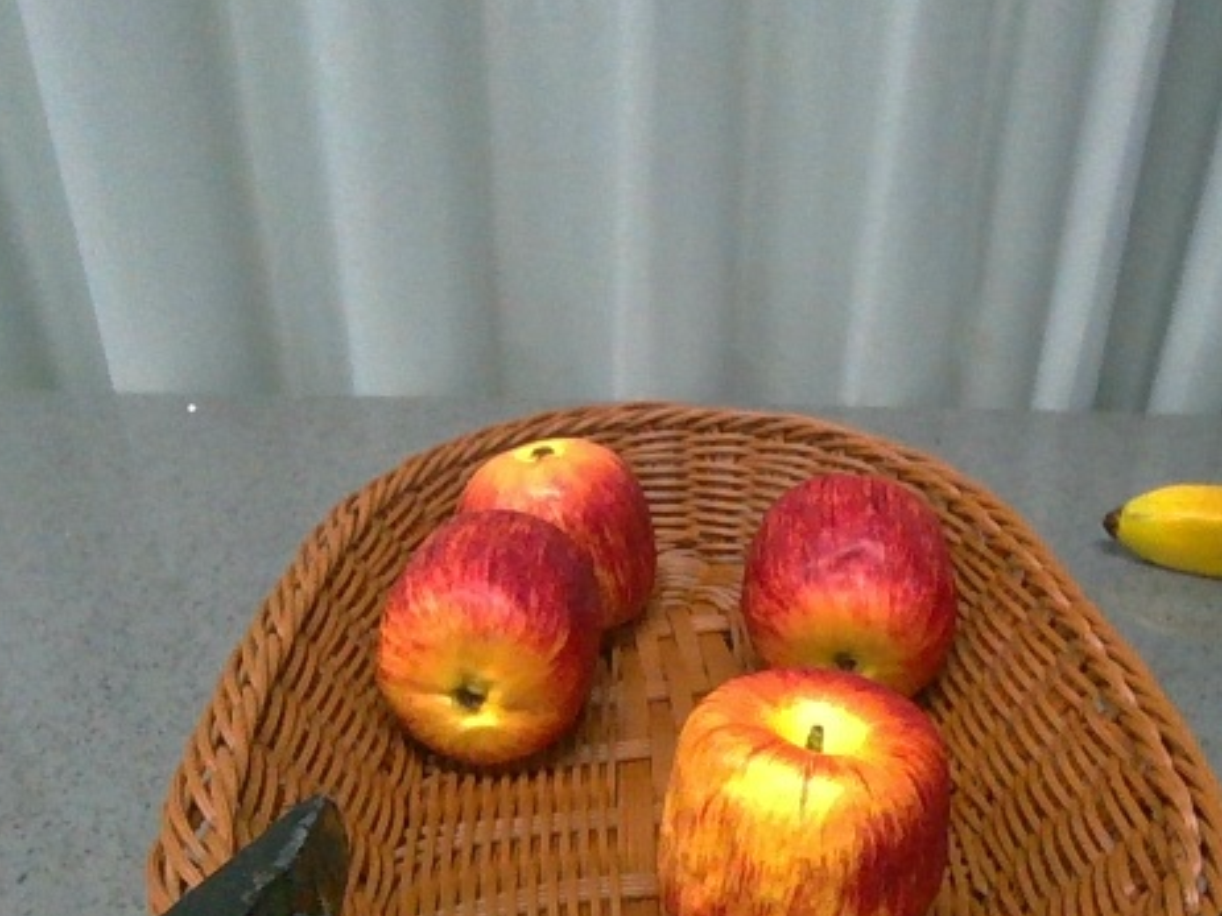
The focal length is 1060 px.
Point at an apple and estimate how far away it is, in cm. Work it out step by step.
Pixel: (801, 827)
Edges: (662, 823), (949, 839)
Apparent size = sqrt((949 - 662)**2 + (839 - 823)**2) = 287 px
Real size ~ 6.4 cm
Distance = focal length * real size / apparent size = 1060 * 6.4 / 287 = 23.6 cm
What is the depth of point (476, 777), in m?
0.321
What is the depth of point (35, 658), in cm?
39.7
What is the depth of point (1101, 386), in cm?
66.9
